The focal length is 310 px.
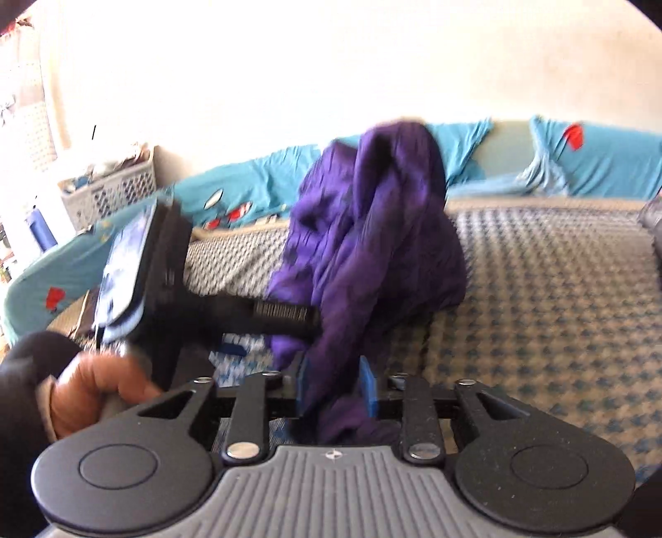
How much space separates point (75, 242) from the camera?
1.770ft

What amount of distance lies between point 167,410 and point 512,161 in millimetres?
633

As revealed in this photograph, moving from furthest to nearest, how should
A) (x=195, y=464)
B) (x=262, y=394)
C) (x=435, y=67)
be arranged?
(x=435, y=67) → (x=262, y=394) → (x=195, y=464)

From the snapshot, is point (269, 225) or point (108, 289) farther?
point (269, 225)

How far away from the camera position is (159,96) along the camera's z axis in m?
0.745

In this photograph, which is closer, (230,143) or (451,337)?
(451,337)

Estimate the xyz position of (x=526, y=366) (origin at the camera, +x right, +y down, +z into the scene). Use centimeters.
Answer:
(16.5, 6.7, 22.0)

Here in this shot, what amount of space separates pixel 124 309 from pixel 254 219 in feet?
1.968

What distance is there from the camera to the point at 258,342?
345 mm

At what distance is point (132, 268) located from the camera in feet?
0.500

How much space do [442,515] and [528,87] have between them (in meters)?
0.756

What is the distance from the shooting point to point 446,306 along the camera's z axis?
312 mm

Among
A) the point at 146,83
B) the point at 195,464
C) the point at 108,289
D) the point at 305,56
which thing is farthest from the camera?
the point at 146,83

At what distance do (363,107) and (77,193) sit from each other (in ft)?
2.551

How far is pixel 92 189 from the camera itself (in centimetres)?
63.9

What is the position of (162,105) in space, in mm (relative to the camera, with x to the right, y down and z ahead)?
(-551, -592, 760)

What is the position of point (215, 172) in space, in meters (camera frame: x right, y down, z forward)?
(-0.317, -0.312, 0.752)

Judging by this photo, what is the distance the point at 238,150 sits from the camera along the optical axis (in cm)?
77.1

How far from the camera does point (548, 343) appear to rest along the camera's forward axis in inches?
9.08

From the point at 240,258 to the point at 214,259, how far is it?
0.072m

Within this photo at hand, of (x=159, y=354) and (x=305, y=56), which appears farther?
(x=305, y=56)

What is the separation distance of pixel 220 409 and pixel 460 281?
271 millimetres

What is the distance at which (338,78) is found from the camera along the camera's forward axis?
1.963 ft
